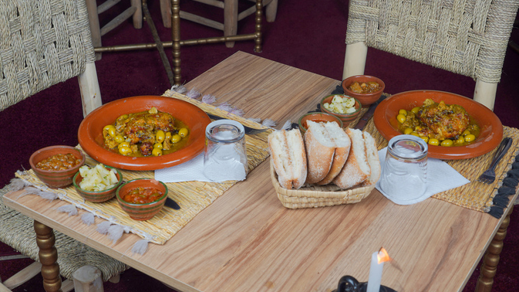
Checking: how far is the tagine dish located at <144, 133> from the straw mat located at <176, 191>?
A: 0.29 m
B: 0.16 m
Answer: B: 0.16 m
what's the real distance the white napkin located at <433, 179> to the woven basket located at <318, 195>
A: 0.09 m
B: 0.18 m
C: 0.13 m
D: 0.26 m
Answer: D: 0.26 m
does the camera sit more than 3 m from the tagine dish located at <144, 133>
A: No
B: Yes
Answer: A: No
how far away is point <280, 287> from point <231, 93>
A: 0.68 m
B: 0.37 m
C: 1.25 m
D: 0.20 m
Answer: A: 0.68 m
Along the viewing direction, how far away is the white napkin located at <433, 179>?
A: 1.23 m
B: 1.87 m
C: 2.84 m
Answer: B: 1.87 m
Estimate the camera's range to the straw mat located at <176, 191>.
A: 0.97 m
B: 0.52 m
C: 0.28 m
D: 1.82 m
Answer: D: 1.82 m
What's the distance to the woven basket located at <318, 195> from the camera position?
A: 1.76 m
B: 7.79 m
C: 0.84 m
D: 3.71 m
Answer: A: 1.76 m
